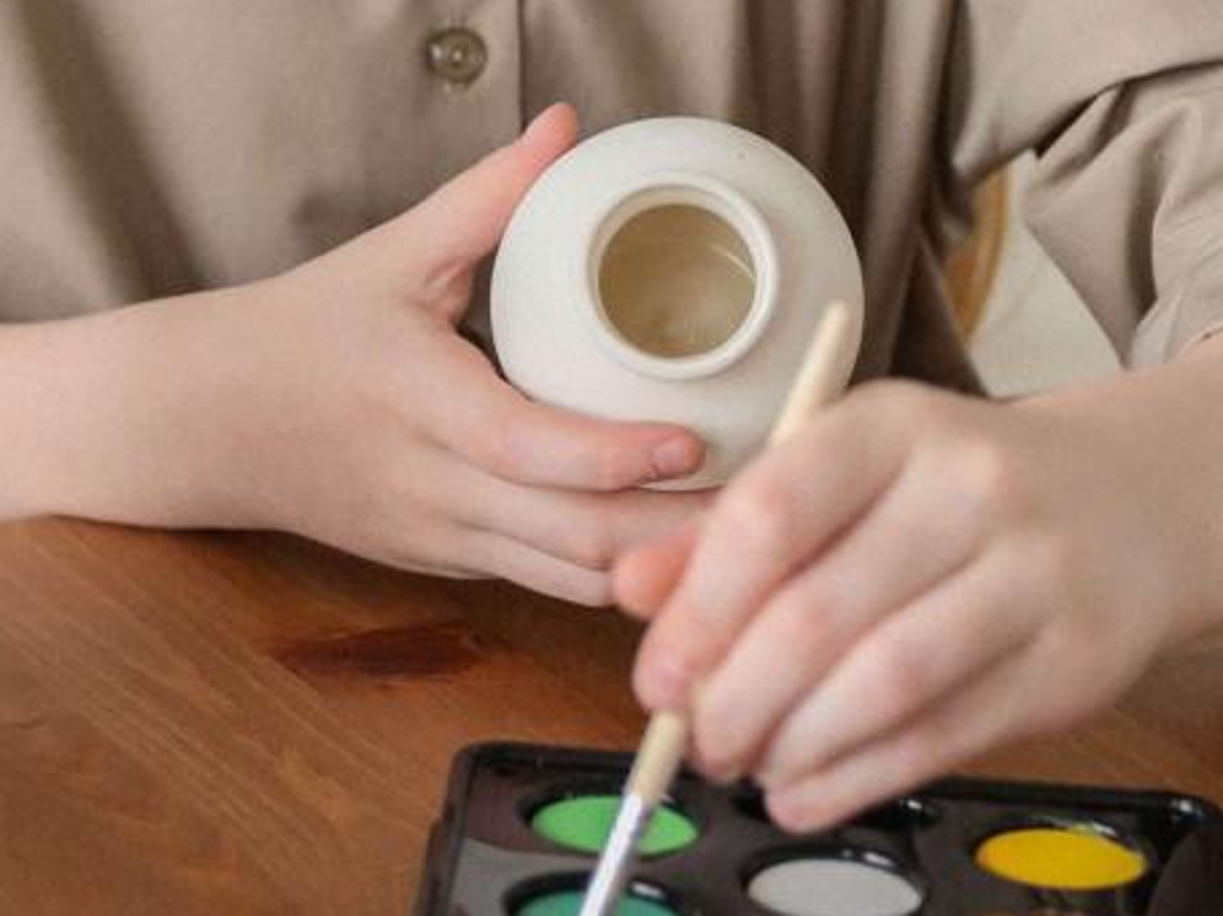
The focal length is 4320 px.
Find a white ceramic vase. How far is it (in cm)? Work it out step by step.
Pixel: (672, 281)
Edge pixels: (491, 305), (855, 254)
Span in the image = sqrt((855 - 491)**2 + (305 - 254)**2) = 368 px
True span ~ 8.1 cm
Distance from the camera = focal length * true span / span in the image = 4320 * 8.1 / 368 = 95.1 cm
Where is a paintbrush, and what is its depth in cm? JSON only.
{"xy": [674, 723], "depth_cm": 81.5}
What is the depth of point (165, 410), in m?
1.09
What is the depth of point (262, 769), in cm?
95.6
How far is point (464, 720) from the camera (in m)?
0.99
